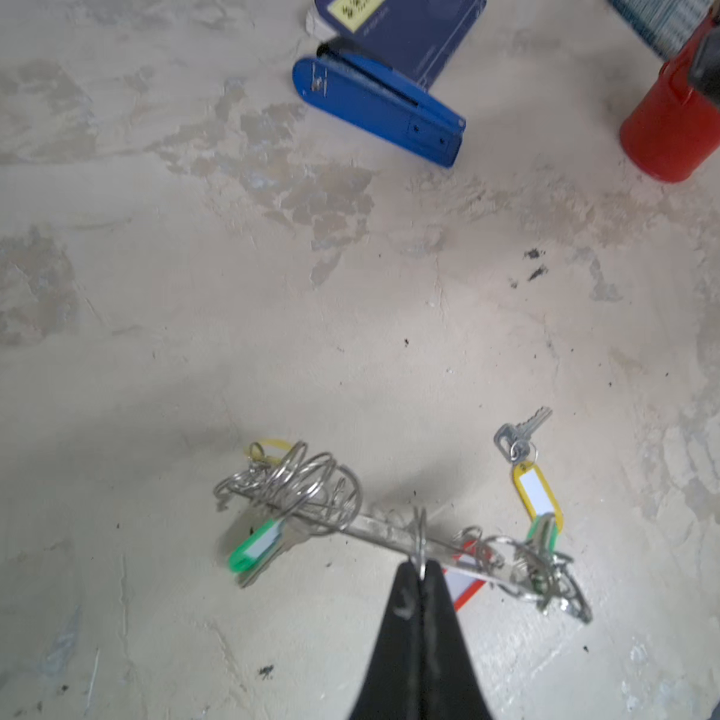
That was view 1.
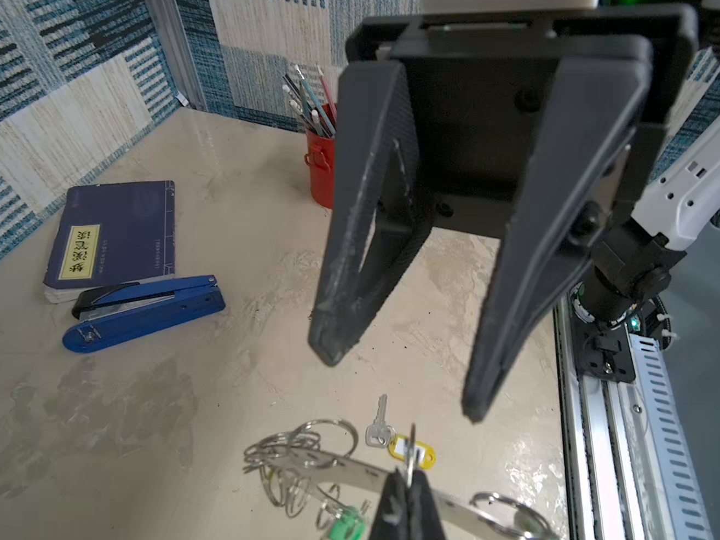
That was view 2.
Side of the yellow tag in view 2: left.
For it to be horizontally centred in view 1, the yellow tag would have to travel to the left.
